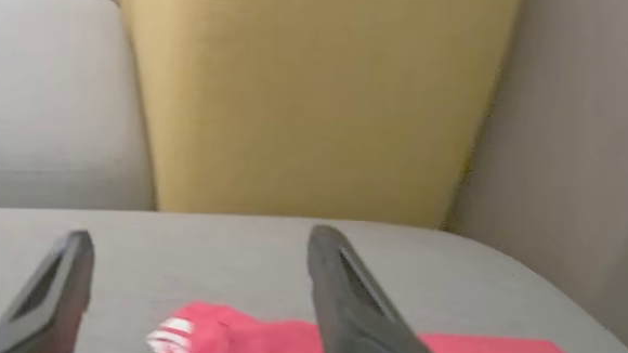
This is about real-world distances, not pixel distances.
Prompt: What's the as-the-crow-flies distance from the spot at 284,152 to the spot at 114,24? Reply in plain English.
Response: The segment joining the spot at 284,152 and the spot at 114,24 has a length of 31.8 in.

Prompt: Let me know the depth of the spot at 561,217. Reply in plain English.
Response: The spot at 561,217 lies at roughly 20.2 in from the camera.

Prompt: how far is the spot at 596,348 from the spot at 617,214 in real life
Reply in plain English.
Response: From the spot at 617,214 to the spot at 596,348 it is 5.4 in.

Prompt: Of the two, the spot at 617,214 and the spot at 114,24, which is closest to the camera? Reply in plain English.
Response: In the depth comparison of the spot at 617,214 and the spot at 114,24, the closer one is the spot at 617,214.

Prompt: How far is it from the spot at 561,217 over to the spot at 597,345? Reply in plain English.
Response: A string stretched from the spot at 561,217 to the spot at 597,345 would measure 6.2 in.

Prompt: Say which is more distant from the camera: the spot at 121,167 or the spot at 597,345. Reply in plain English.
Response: Of the spot at 121,167 and the spot at 597,345, the one farther from the camera is the spot at 121,167.

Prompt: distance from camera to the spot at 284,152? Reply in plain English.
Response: The estimated depth of the spot at 284,152 from the camera is 19.9 in.

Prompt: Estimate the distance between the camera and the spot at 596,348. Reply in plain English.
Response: In this image, the depth of the spot at 596,348 is roughly 14.7 in.

